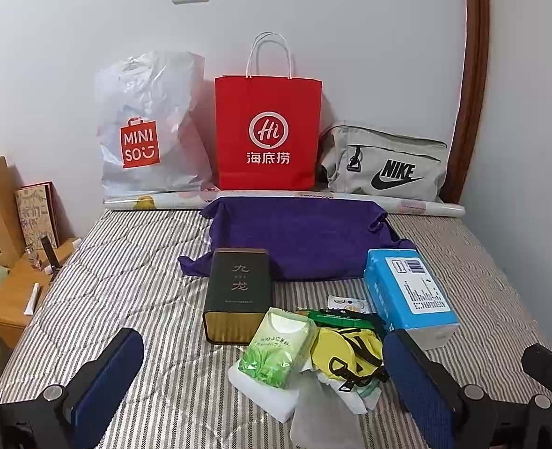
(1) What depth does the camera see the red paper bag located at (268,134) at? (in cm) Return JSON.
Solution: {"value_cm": 61.2}
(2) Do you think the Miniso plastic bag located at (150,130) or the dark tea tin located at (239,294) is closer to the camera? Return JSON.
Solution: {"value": "dark tea tin"}
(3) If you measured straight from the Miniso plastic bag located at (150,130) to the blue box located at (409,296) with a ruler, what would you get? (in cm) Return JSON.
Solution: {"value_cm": 54.5}
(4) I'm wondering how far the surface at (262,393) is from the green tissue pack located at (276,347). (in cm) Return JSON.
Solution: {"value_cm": 5.4}
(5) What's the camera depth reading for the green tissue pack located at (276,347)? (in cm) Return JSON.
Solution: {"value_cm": 25.1}
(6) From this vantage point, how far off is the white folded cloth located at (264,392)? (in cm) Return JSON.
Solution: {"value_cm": 24.9}
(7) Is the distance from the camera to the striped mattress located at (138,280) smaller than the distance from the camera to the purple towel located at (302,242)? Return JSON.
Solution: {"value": true}
